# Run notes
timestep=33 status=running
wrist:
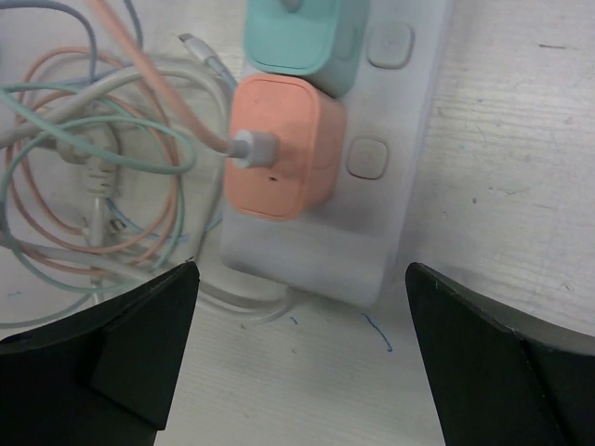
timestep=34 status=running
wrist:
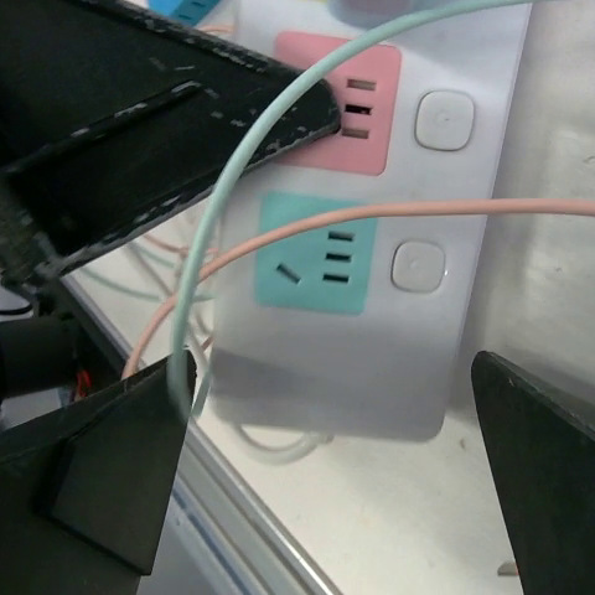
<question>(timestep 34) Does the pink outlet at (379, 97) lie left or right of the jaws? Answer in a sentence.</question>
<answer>Relative to my fingers, the pink outlet at (379, 97) is on my right.</answer>
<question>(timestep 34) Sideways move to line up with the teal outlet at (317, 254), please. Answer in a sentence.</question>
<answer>The TCP must translate sideways to align with the teal outlet at (317, 254), by 0.4 centimetres to the left.</answer>
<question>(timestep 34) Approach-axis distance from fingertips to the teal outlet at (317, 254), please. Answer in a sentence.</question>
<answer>The teal outlet at (317, 254) lies ahead of the gripper tips, along the gripper axis, by 1.7 centimetres.</answer>
